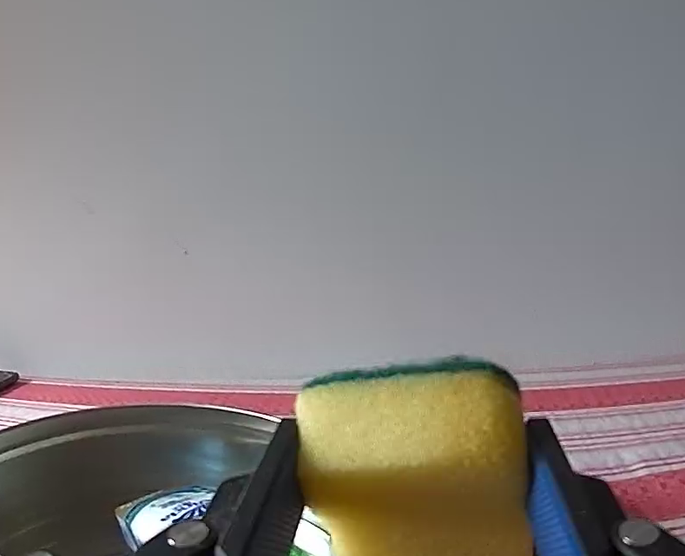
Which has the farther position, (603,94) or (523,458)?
(603,94)

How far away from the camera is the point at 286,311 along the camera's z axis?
1.533 ft

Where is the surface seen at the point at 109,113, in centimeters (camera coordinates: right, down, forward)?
(-22.4, -15.5, 45.4)

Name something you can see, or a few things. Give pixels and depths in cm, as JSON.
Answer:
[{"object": "tin", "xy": [21, 442], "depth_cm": 24.2}]

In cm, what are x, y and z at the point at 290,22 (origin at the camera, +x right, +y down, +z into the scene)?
(-4.9, -21.6, 41.5)

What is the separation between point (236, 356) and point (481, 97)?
311 millimetres

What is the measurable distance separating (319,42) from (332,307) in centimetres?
22.8

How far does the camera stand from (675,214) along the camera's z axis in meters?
0.385

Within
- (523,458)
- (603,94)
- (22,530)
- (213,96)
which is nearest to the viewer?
(523,458)

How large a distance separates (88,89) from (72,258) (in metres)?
0.164

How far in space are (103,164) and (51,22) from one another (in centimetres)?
17.4

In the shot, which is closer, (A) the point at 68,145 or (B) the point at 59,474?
(B) the point at 59,474

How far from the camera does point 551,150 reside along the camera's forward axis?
1.307 feet

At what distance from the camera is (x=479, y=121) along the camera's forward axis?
0.406 meters

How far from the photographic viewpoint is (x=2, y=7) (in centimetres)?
45.4

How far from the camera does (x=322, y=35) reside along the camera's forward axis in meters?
0.414

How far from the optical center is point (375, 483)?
0.101 metres

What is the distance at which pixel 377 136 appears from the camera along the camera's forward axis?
0.425 metres
